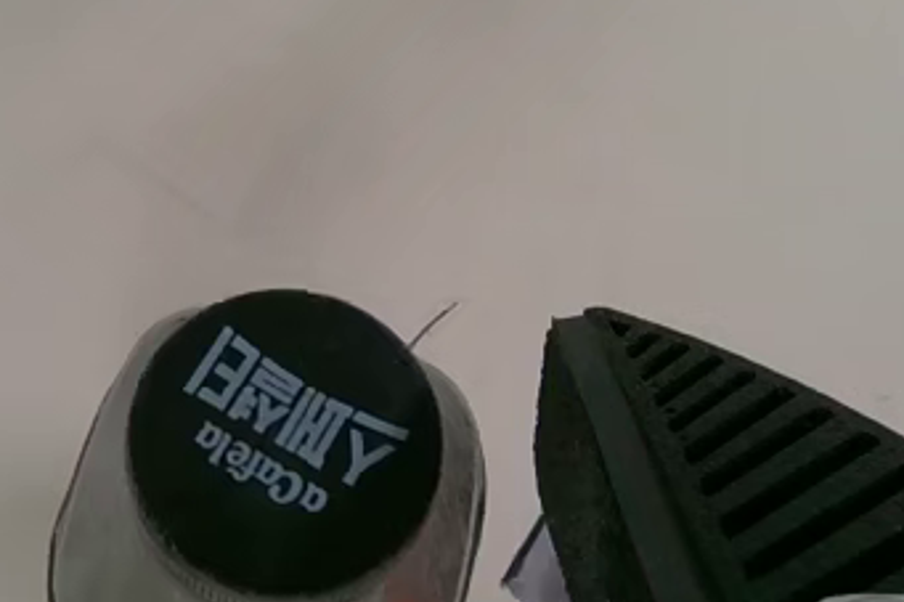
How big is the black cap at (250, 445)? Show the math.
Physical size ≈ 3.8 cm
Edges: (128, 445), (441, 445)
Size in the image = 441 − 128 = 313 px
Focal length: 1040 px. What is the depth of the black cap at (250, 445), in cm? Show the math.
Depth = focal length × physical size / size in the image = 1040 × 3.8 / 313 = 12.6 cm
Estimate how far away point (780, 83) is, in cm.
35.2
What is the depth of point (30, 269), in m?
0.308
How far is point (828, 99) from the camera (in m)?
0.351
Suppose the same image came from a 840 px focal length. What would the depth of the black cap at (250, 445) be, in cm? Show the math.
Depth = focal length × physical size / size in the image = 840 × 3.8 / 313 = 10.2 cm
